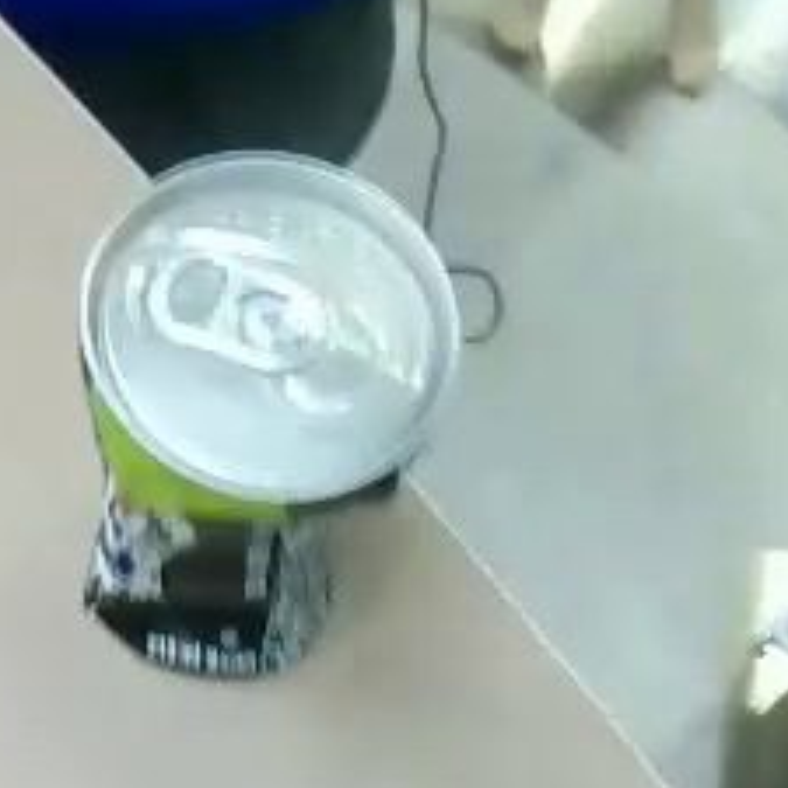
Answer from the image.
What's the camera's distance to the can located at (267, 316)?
16.5 cm
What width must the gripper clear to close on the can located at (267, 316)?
4.4 cm
